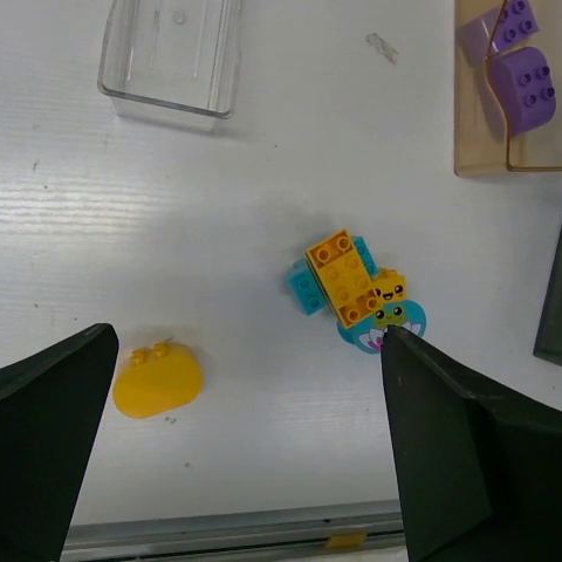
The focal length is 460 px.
Is the teal-blue lego at <301, 281> down or up from the purple lego at <520, 73> as it appears in the image? Return JSON.
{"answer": "down"}
Relative to the teal-blue lego at <301, 281>, which way is the purple lego at <520, 73> in the photo: right or left? Return JSON.
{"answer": "right"}
Assess: does a 7 centimetres forward motion of the gripper take the fingertips past the teal-blue lego at <301, 281>? Return JSON.
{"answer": false}
